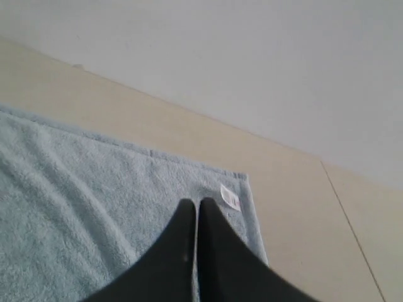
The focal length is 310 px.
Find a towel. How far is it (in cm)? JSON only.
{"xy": [94, 200], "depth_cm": 40.4}
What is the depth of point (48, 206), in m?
0.372
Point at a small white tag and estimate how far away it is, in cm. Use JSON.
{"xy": [230, 197], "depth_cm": 51.2}
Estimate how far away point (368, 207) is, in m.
0.652
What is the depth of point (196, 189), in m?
0.496
